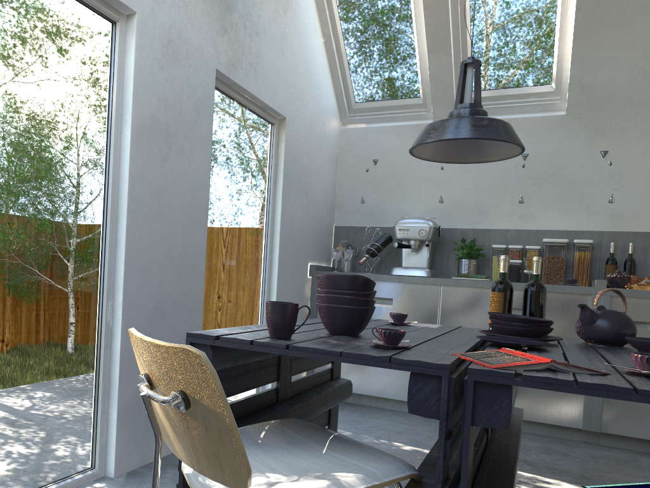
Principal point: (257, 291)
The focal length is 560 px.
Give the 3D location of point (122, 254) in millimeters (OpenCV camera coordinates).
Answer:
(-610, -169, 2541)

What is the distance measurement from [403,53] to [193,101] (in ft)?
7.80

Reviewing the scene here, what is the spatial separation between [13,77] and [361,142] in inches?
137

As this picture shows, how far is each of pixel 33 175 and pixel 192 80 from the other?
1144mm

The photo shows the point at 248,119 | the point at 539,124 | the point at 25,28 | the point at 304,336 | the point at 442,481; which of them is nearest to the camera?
the point at 442,481

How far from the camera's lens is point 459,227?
4574 millimetres

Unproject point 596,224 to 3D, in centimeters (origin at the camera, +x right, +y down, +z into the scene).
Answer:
(254, -50, 414)

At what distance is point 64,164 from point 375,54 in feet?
10.7

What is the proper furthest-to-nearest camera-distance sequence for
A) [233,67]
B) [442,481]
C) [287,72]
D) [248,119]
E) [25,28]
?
[287,72], [248,119], [233,67], [25,28], [442,481]

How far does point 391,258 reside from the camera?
15.8 feet

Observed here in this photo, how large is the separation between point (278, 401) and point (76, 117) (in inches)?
57.5

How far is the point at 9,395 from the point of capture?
6.99 ft

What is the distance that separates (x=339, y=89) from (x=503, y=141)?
3103 millimetres

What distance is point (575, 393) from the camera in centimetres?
123

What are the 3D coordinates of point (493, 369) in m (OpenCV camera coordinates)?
(0.56, 0.18, 1.32)

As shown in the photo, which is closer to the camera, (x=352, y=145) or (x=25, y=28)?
(x=25, y=28)

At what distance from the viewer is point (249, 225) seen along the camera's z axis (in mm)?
3760

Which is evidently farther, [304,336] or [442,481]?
[304,336]

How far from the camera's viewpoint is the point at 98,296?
253 centimetres

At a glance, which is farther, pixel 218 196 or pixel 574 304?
pixel 574 304

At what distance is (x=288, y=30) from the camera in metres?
3.94

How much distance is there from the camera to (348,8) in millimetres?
4405

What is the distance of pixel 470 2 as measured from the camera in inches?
160
